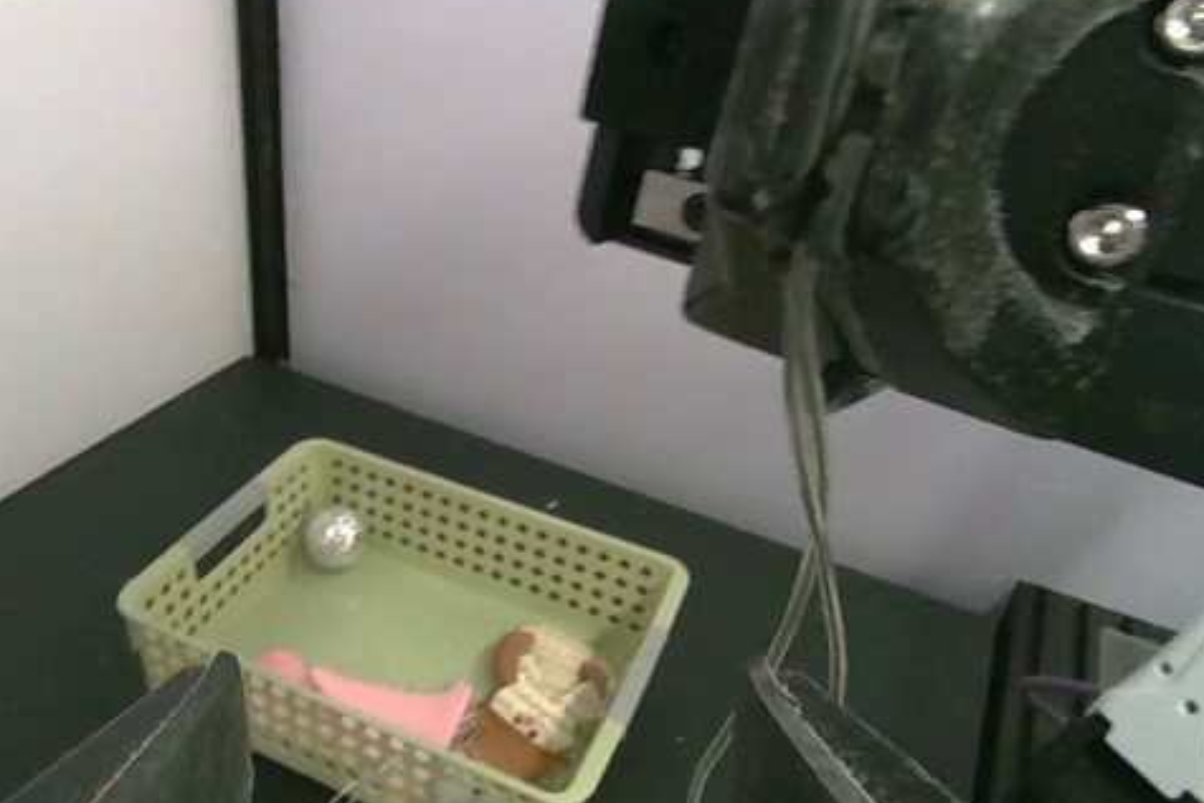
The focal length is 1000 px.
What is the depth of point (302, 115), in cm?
92.4
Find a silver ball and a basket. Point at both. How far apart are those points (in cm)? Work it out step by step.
Silver ball: pixel (335, 535), depth ≈ 71.0 cm
Basket: pixel (460, 568), depth ≈ 72.0 cm
Gap in the image plane ≈ 9.2 cm
Depth gap = 72.0 - 71.0 = 1.0 cm
Total distance = √(gap in the image plane² + depth gap²) = √(9.2² + 1.0²) = 9.3 cm
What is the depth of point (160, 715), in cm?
7.9
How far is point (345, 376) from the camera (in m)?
1.032
